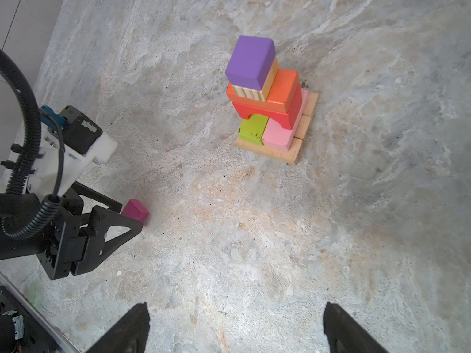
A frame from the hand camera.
If the lens is focused on the pink block at x=133, y=210, should I tell the photographer to turn the focus nearer or farther to sharpen the orange block at x=285, y=85? -> Nearer
If this photo were printed on thin paper and viewed from the printed side, on which side would the pink block at x=133, y=210 be: right or left? -> Left
Which side of the orange block at x=285, y=85 is the pink block at x=133, y=210 not on, left or right? -> Right
If the camera faces along -z, as in OpenGL, which would have the larger z coordinate, the pink block at x=133, y=210 or the purple cube at x=254, y=52? -> The purple cube
Suppose the photo is turned upside down. Does the pink block at x=133, y=210 end up nearer the top than the purple cube at x=254, y=52? -> Yes
